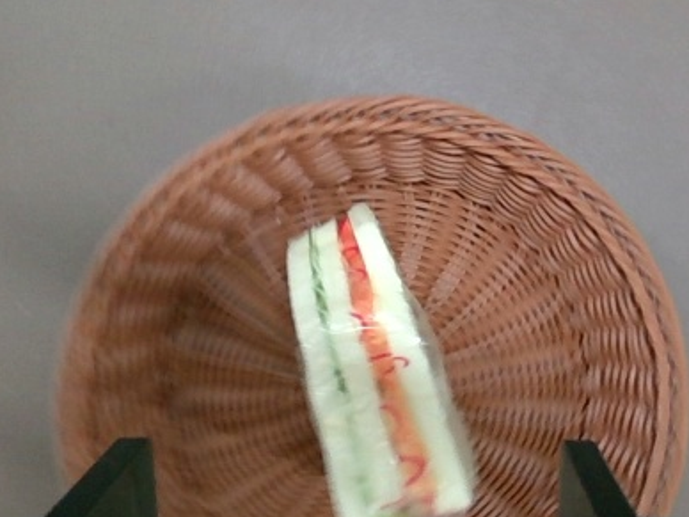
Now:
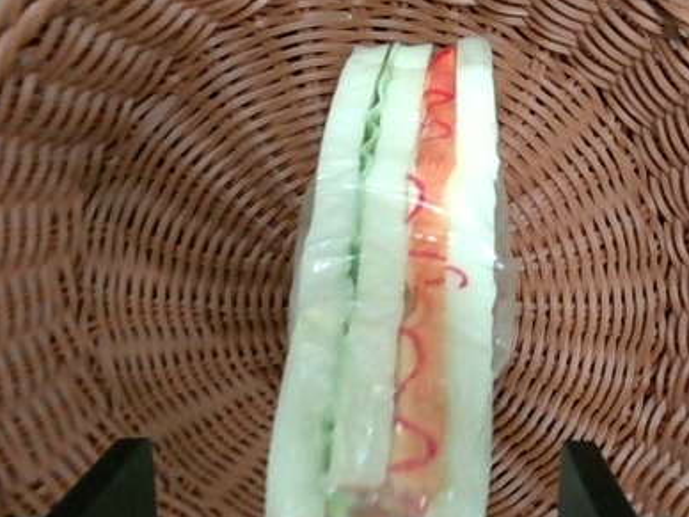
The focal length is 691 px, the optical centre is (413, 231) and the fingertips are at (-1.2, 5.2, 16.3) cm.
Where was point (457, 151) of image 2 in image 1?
[373, 285]
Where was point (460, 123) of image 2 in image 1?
[368, 266]
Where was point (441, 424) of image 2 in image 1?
[422, 449]
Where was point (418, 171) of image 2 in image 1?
[355, 308]
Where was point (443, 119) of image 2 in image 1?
[358, 266]
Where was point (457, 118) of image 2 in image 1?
[365, 263]
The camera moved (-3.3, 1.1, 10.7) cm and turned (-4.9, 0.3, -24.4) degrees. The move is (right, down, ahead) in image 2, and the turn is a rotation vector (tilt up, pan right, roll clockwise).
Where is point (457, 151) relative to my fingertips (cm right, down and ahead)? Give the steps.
In image 1: (373, 285)
Lens distortion: small
Corrected for the turn = (373, 285) rotated by (4.9, -0.3, 24.4) degrees = (363, 206)
Shift in x = 363 − 457 = -94 px
Pixels from centre = 363 − 413 = -50 px
Depth = (focal length × move right − pixels from centre × move ahead) ÷ shift = (691 × (-3.3) − (-50) × 10.7) ÷ (-94) = (-2280.3 − (-535)) ÷ (-94) = -1745.3 ÷ (-94) = 18.6 cm
Right of the camera = (x − centre x) × depth ÷ focal length = (457 − 413) × 18.6 ÷ 691 = 1.2 cm
Down from the camera = (y − centre y) × depth ÷ focal length = (151 − 231) × 18.6 ÷ 691 = -2.2 cm
Offset = (right, down, depth) − fingertips = (1.2, -2.2, 18.6) − (-1.2, 5.2, 16.3) = (2.4, -7.4, 2.3) cm
Would closing now pinch that exact spot? no
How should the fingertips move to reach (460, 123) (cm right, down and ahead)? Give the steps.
In image 1: (368, 266)
Lens distortion: small
Corrected for the turn = (368, 266) rotated by (4.9, -0.3, 24.4) degrees = (366, 186)
Shift in x = 366 − 460 = -94 px
Pixels from centre = 366 − 413 = -47 px
Depth = (focal length × move right − pixels from centre × move ahead) ÷ shift = (691 × (-3.3) − (-47) × 10.7) ÷ (-94) = (-2280.3 − (-502.9)) ÷ (-94) = -1777.4 ÷ (-94) = 18.9 cm
Right of the camera = (x − centre x) × depth ÷ focal length = (460 − 413) × 18.9 ÷ 691 = 1.3 cm
Down from the camera = (y − centre y) × depth ÷ focal length = (123 − 231) × 18.9 ÷ 691 = -3.0 cm
Offset = (right, down, depth) − fingertips = (1.3, -3.0, 18.9) − (-1.2, 5.2, 16.3) = (2.5, -8.2, 2.6) cm
Would closing now pinch that exact spot? no
